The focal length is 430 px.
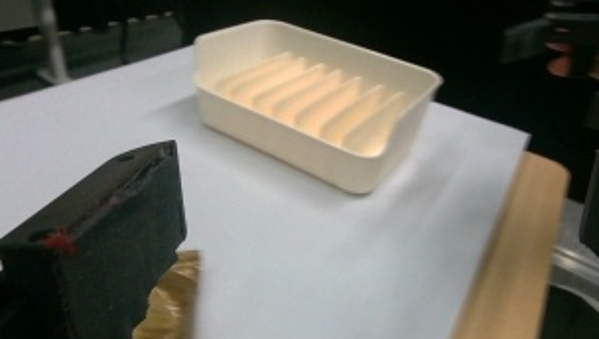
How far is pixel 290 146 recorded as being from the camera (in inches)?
16.03

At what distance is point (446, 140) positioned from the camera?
1.656 feet

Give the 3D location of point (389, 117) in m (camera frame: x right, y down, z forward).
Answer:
(0.093, -0.054, 0.434)

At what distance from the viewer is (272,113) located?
0.416m

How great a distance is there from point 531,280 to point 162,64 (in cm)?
52.4

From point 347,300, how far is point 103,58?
2174mm

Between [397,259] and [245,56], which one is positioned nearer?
[397,259]

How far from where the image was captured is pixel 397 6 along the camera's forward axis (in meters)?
1.157

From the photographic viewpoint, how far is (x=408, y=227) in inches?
14.67

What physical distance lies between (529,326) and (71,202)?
34.3cm

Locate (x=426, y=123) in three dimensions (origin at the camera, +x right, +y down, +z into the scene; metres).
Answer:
(0.165, -0.060, 0.539)

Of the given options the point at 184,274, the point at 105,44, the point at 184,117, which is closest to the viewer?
the point at 184,274

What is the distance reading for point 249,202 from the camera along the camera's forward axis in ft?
1.254

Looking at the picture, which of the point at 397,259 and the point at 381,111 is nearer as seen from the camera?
the point at 397,259

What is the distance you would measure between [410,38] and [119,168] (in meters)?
1.208

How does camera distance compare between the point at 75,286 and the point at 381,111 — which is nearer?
the point at 75,286

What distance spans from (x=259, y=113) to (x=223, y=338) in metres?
0.205

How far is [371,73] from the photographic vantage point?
468 mm

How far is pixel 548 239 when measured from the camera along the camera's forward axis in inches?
15.75

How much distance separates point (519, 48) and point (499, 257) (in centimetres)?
18.8

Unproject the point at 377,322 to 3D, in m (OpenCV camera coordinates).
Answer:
(0.053, 0.104, 0.292)

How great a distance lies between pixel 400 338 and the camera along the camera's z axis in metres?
0.283

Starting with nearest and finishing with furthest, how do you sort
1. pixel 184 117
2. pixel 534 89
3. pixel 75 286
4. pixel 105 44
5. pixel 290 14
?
pixel 75 286 → pixel 184 117 → pixel 534 89 → pixel 290 14 → pixel 105 44
